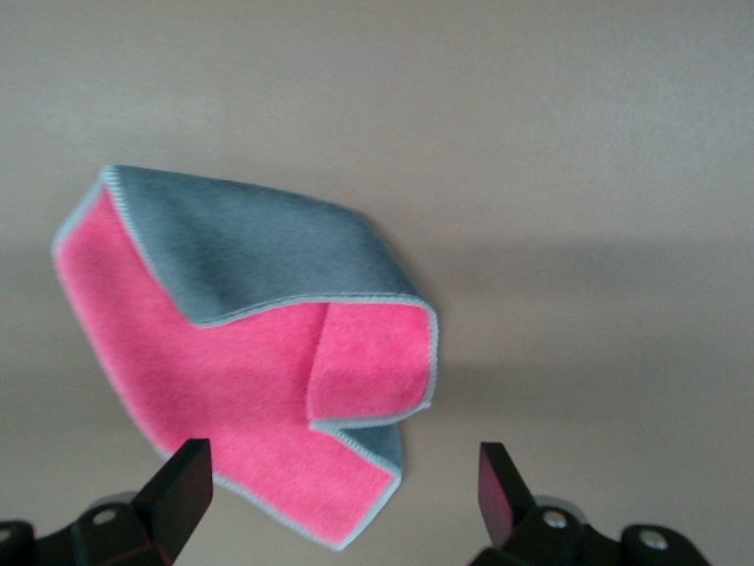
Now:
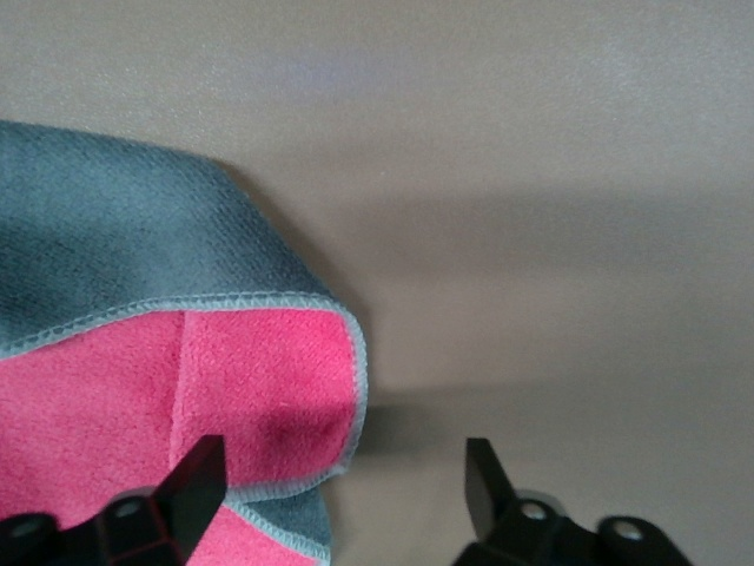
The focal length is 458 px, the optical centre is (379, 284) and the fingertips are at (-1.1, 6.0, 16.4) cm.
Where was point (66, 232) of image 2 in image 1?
[259, 250]
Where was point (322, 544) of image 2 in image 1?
[397, 466]
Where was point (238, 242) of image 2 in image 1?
[374, 263]
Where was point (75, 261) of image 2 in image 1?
[262, 268]
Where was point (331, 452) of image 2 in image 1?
[412, 401]
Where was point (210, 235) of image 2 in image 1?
[357, 257]
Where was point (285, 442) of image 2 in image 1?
[384, 392]
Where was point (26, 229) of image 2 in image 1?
[236, 246]
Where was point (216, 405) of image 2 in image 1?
[343, 364]
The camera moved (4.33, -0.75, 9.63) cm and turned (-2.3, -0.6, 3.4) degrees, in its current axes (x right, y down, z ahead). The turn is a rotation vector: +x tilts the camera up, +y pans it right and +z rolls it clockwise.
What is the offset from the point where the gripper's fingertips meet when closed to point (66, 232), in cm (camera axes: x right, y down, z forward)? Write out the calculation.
In image 1: (259, 250)
Lens distortion: small
With the camera's turn undone = (259, 250) rotated by (2.3, 0.6, -3.4) degrees = (261, 239)
Shift in x = 261 - 66 = 195 px
Pixels from centre = 261 - 379 = -118 px
Depth = (focal length * move right - pixels from centre * move ahead) / shift = (458 * 4.33 - (-118) * 9.63) / 195 = (1983.14 - (-1136.34)) / 195 = 3119.48 / 195 = 16.0 cm
Right of the camera ≈ -11.1 cm
Down from the camera ≈ -1.8 cm
Offset = (right, down, depth) - fingertips = (-11.1, -1.8, 16.0) - (-1.1, 6.0, 16.4) = (-10.0, -7.8, -0.4) cm
Between the fingers? no
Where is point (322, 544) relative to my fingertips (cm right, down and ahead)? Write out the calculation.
In image 1: (397, 466)
Lens distortion: small
With the camera's turn undone = (397, 466) rotated by (2.3, 0.6, -3.4) degrees = (412, 444)
Shift in y = 444 - 544 = -100 px
Pixels from centre = 444 - 284 = 160 px
Depth = (focal length * move down - pixels from centre * move ahead) / shift = (458 * (-0.75) - 160 * 9.63) / (-100) = (-343.5 - 1540.8) / (-100) = -1884.3 / (-100) = 18.8 cm
Right of the camera = (x - centre x) * depth / focal length = (322 - 379) * 18.8 / 458 = -2.3 cm
Down from the camera = (y - centre y) * depth / focal length = (544 - 284) * 18.8 / 458 = 10.7 cm
Offset = (right, down, depth) - fingertips = (-2.3, 10.7, 18.8) - (-1.1, 6.0, 16.4) = (-1.2, 4.7, 2.4) cm
Between the fingers? no
